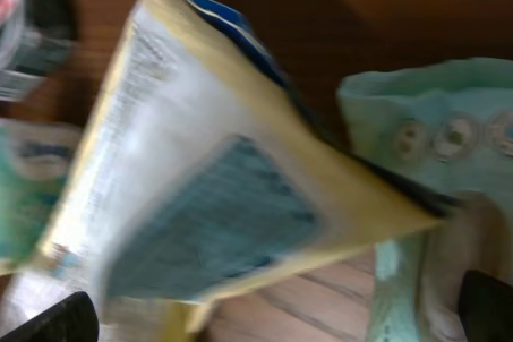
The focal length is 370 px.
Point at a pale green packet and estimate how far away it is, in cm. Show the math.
Location: (14, 154)
Endpoints: (1, 274), (18, 120)
Size in pixels = √((18 - 1)² + (274 - 120)²) = 155 px
Physical size ≈ 7.3 cm
Depth = focal length × physical size / size in pixels = 370 × 7.3 / 155 = 17.4 cm
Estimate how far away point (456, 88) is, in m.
0.116
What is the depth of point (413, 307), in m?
0.103
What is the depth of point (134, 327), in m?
0.140
